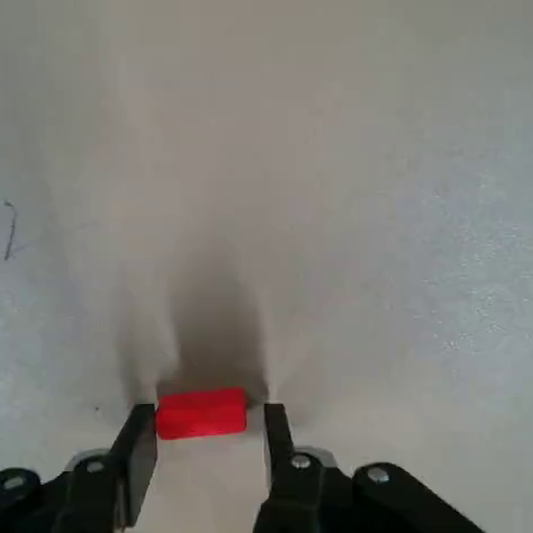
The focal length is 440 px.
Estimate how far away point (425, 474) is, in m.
0.17
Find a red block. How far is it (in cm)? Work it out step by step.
Position in the image: (195, 414)
Endpoints: (198, 392), (203, 436)
Size in the image = √((203 - 198)² + (436 - 392)²) = 44 px
True size ≈ 1.5 cm
Depth = focal length · true size / size in the image = 440 · 1.5 / 44 = 15.0 cm
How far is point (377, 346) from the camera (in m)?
0.16
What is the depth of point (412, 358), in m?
0.16
